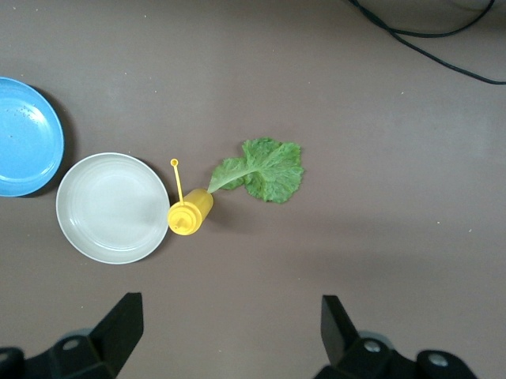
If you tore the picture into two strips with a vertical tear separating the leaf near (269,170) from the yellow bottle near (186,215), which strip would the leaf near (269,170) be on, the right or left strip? Right
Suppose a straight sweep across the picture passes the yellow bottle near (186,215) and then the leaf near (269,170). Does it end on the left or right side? Right
